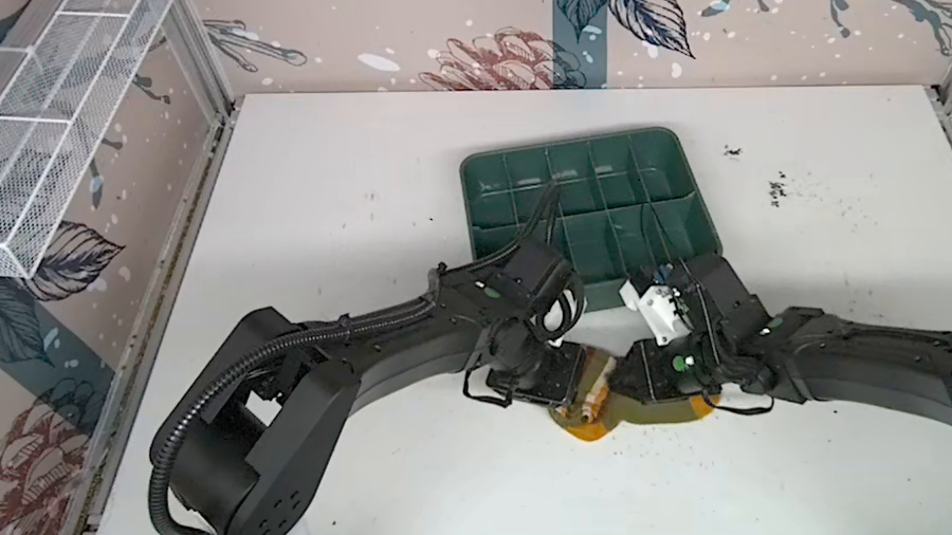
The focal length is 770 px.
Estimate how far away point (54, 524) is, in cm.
86.3
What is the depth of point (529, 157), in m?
1.062
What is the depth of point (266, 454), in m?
0.465
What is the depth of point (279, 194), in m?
1.108
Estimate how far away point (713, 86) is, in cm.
125.6
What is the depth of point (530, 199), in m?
1.108
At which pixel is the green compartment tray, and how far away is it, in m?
(625, 202), 1.104 m
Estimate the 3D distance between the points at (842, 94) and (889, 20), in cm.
13.8
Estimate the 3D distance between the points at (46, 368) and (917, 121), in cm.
123.0
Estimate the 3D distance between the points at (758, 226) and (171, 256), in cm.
83.6
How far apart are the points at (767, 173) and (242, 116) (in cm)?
82.0
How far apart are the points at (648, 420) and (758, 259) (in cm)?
28.7
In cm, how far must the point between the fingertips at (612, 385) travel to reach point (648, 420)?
5.6
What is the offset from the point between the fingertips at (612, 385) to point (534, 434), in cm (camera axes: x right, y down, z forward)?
-9.1, 5.4, -0.6
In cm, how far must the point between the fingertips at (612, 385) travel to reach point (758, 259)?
29.1
